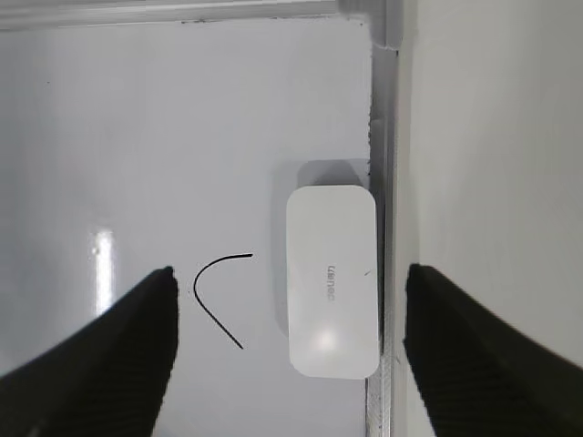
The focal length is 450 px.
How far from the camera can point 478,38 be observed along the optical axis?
315 mm

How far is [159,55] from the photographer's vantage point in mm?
347

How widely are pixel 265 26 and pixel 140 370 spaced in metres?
0.290

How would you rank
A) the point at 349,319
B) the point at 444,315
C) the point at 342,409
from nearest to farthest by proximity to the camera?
1. the point at 444,315
2. the point at 349,319
3. the point at 342,409

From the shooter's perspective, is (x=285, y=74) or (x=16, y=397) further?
(x=285, y=74)

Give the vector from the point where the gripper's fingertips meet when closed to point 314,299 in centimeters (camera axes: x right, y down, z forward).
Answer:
(1.5, 4.0, 18.0)

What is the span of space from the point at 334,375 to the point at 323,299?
0.177ft

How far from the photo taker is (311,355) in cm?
30.6

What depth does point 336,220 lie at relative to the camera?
299 millimetres

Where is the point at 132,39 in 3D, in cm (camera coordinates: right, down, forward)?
(-12.5, -12.6, 35.0)

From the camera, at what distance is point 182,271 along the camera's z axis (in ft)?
1.141

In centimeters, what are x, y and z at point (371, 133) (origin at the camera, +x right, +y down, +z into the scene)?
(5.6, -5.0, 32.2)

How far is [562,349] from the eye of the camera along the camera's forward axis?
312 millimetres

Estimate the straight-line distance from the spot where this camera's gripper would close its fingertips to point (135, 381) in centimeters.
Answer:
4.4

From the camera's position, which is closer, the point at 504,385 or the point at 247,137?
the point at 504,385

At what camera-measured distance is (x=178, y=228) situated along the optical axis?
1.140 feet

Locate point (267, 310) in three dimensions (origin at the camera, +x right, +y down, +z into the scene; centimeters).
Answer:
(-2.0, 8.2, 33.7)

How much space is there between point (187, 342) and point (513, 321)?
240mm

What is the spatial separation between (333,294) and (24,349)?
26.8cm

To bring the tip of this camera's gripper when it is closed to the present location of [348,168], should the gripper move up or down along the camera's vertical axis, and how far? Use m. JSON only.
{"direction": "up", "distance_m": 0.050}

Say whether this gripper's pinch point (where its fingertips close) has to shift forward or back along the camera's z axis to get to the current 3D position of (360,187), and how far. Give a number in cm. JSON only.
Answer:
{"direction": "forward", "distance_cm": 17.9}

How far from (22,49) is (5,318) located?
222 millimetres

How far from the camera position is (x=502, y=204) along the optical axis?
316 millimetres

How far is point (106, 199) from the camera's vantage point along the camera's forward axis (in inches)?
14.06

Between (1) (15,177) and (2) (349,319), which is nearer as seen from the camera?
(2) (349,319)

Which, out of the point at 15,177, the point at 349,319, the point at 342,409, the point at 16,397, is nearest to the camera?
the point at 16,397
